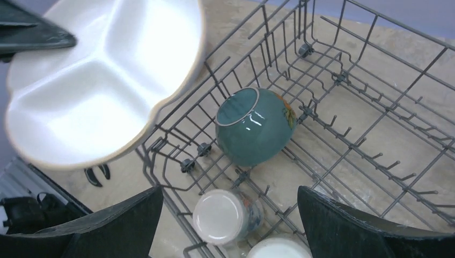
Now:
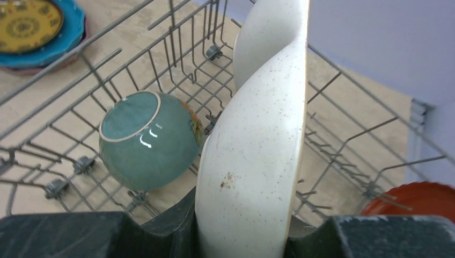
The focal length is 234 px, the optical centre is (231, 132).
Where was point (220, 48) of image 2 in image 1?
[311, 45]
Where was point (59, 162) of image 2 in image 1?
[190, 144]
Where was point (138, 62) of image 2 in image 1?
[241, 66]
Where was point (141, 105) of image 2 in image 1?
[244, 98]
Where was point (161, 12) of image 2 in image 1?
[257, 23]
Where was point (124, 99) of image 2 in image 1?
[232, 95]
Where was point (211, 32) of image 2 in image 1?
[302, 32]
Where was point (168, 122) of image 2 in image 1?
[265, 110]
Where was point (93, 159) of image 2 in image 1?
[210, 145]
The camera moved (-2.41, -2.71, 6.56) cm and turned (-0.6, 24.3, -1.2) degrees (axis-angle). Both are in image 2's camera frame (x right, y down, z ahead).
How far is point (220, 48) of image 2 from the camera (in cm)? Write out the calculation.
In image 1: (311, 45)
Lens distortion: small
With the camera's turn undone = (311, 45) rotated by (0.6, -24.3, 1.2) degrees = (211, 47)
Disparity in x = 211 - 220 = -9 px, too small to triangulate
Depth by eye ≈ 51.7 cm
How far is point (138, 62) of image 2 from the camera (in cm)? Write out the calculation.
In image 1: (241, 66)
Lens distortion: small
With the camera's turn undone = (241, 66) rotated by (0.6, -24.3, 1.2) degrees = (139, 57)
Disparity in y = 57 - 62 = -5 px, too small to triangulate
Depth by eye ≈ 49.5 cm
